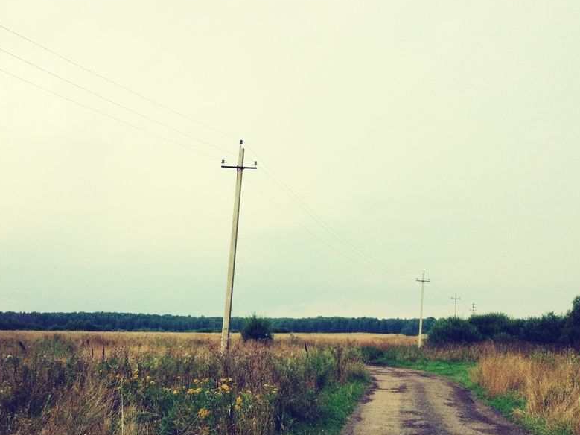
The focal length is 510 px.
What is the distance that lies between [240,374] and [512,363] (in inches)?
408

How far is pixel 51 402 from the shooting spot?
768 cm

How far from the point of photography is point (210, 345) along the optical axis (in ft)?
84.3

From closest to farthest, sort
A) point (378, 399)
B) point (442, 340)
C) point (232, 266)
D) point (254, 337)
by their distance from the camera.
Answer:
point (378, 399) → point (232, 266) → point (254, 337) → point (442, 340)

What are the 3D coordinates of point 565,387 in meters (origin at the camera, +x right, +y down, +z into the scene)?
(5.92, 3.68, 10.49)

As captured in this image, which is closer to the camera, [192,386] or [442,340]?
[192,386]

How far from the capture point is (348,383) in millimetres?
16098

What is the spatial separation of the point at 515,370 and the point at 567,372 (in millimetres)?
3183

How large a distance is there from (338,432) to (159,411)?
356 centimetres

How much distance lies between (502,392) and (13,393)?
40.2 ft

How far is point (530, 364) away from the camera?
15040 millimetres

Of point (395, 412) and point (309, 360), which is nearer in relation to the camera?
point (395, 412)

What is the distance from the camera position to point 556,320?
158ft

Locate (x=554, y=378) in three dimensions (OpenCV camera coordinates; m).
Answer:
(6.52, 3.98, 12.05)

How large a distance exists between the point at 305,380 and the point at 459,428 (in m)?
3.56

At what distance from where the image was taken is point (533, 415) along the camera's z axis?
10387mm

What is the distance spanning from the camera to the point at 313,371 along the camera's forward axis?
46.3 feet

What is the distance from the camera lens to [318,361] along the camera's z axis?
17.0 meters

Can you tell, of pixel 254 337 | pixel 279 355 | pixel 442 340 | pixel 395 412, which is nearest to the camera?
pixel 395 412

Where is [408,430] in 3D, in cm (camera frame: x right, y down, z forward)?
(238, 429, 987)

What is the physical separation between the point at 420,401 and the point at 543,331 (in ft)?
130

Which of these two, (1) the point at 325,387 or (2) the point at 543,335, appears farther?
(2) the point at 543,335

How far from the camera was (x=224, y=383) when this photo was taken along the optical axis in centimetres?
871
